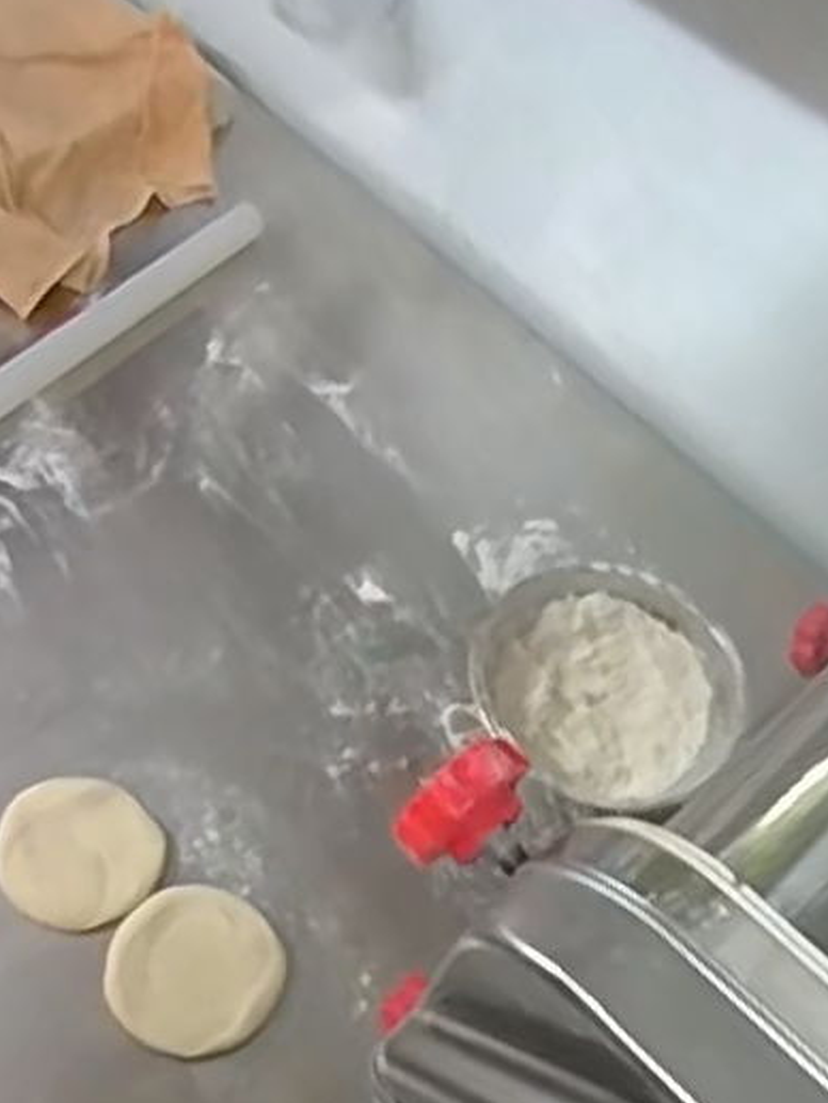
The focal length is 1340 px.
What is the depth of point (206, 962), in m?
0.669
